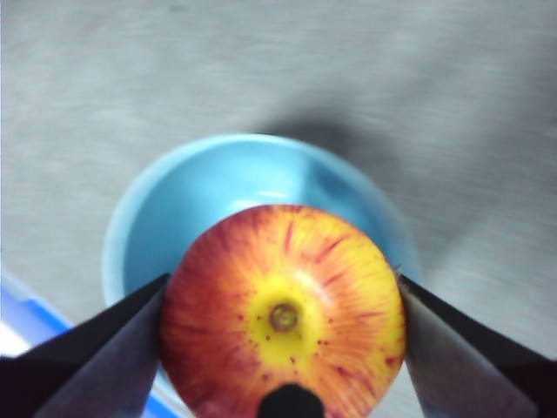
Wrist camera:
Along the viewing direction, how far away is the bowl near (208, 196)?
Looks like 0.201 meters.
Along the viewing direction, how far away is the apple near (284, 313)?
Looks like 0.098 meters.
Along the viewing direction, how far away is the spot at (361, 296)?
Looks like 0.102 meters.
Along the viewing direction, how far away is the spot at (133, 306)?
Looks like 0.102 meters.
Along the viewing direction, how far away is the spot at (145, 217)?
Looks like 0.175 meters.
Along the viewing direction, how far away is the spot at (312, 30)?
Looks like 0.193 meters.
